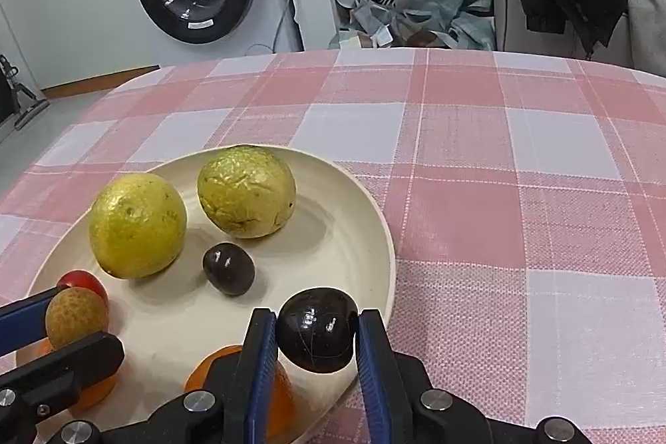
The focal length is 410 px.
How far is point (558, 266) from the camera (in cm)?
17.0
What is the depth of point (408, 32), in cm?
120.5
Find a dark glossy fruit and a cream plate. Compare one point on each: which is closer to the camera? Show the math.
Dark glossy fruit: at (315, 321), depth: about 11.3 cm
Cream plate: at (171, 317), depth: about 18.9 cm
Depths: 11.3 < 18.9
Answer: dark glossy fruit
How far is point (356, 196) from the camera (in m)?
0.19
